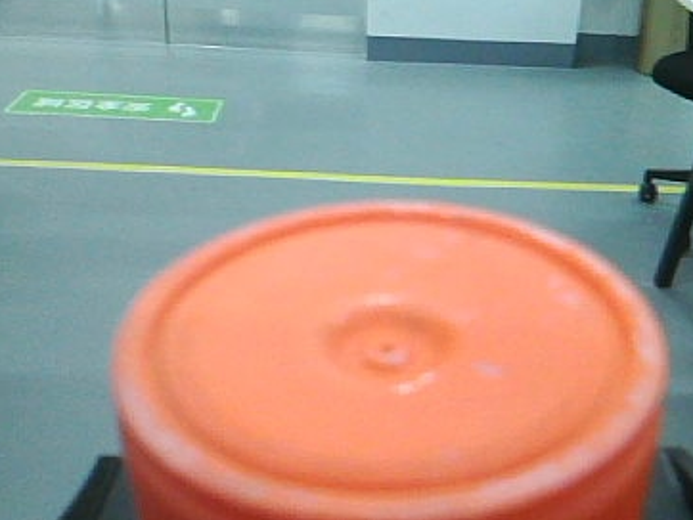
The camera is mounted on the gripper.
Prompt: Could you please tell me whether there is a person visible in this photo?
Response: No, there is no person visible in the photo.

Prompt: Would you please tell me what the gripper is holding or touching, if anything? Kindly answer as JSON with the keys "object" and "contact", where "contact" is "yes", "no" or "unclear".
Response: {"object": "round orange object with a small dimple in the middle of its flat top", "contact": "unclear"}

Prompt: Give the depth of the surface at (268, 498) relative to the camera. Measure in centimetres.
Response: 6.9 cm

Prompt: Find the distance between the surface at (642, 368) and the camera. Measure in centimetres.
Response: 7.7 cm

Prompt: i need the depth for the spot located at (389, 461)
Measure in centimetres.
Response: 7.0 cm

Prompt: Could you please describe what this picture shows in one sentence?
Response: A round orange object with a flat, rimmed top fills the foreground, with dark parts at the bottom edges and, behind it, a grey floor with a yellow line, a green sign and part of a black chair.

